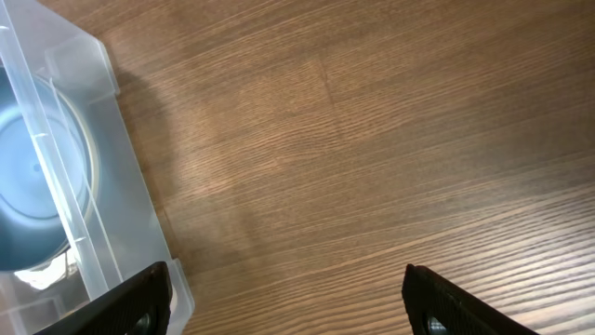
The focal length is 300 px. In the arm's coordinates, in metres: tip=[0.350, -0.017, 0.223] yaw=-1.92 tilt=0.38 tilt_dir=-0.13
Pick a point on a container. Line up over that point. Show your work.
Container: at (81, 235)
Spot straight below the gripper: (314, 186)
Gap right in the picture ≈ -0.173 m
Gap up in the picture ≈ -0.025 m
Picture right, in the arm's axes = (cos(yaw), sin(yaw)) = (cos(-1.92), sin(-1.92)) = (-0.342, -0.940)
Picture up, in the arm's axes = (-sin(yaw), cos(yaw)) = (0.940, -0.342)
Move = gap right × picture right + gap up × picture up = -0.173 × (-0.342, -0.940) + (-0.025) × (0.940, -0.342) = (0.036, 0.171) m
Goal = tip + move = (0.350, -0.017) + (0.036, 0.171) = (0.386, 0.154) m
Distance to move = √(0.036² + 0.171²) = 0.175 m
Lined up before the move (within 0.02 m)? 0.175 ≥ 0.02, so no
